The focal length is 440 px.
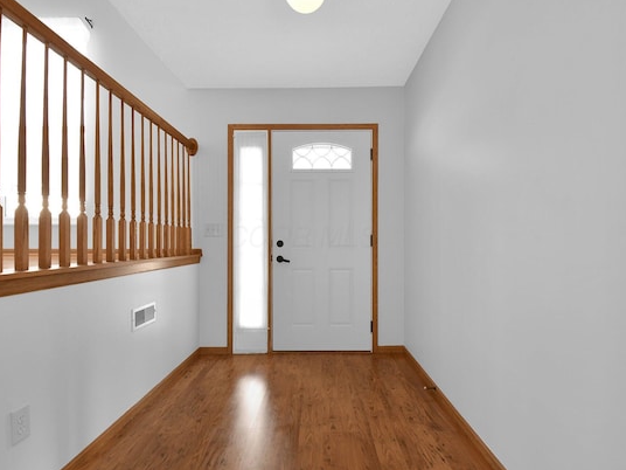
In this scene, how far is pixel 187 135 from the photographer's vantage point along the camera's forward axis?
13.6ft

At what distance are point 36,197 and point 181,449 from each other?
7.96 feet

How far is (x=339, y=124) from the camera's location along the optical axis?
164 inches

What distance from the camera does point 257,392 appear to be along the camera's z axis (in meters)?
3.00

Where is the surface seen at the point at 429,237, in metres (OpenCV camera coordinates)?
(0.84, 0.02, 3.21)

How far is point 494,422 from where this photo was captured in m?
1.99

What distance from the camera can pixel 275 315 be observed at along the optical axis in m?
4.11

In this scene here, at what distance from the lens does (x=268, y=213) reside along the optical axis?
13.5 feet

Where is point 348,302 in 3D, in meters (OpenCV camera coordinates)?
(0.33, 0.63, 4.14)

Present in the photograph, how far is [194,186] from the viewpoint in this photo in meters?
4.12

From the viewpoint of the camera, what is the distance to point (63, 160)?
1.86 m

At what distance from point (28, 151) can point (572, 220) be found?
380 cm

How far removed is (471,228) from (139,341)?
2014mm

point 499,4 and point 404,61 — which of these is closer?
point 499,4

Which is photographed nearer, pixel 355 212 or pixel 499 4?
pixel 499 4

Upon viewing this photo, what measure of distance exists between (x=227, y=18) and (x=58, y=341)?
2213mm

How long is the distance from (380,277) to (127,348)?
2.37m

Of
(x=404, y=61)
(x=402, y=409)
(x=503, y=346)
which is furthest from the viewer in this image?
(x=404, y=61)

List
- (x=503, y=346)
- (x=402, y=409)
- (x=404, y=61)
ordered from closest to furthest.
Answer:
(x=503, y=346), (x=402, y=409), (x=404, y=61)

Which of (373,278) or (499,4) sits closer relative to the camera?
(499,4)

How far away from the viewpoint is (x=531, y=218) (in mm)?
1639

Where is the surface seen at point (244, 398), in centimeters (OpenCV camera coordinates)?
(-45, 107, 287)

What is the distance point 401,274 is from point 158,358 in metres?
2.26
